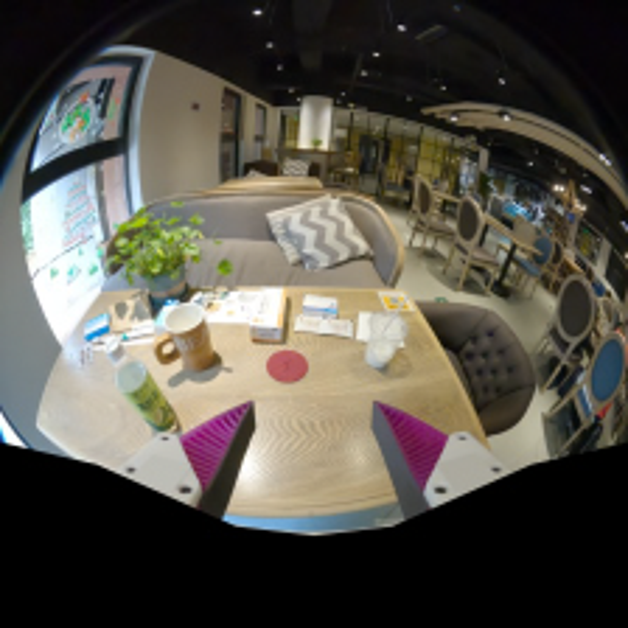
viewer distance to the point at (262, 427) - 16 inches.
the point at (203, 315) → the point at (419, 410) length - 19 inches.
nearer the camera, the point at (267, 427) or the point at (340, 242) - The point at (267, 427).
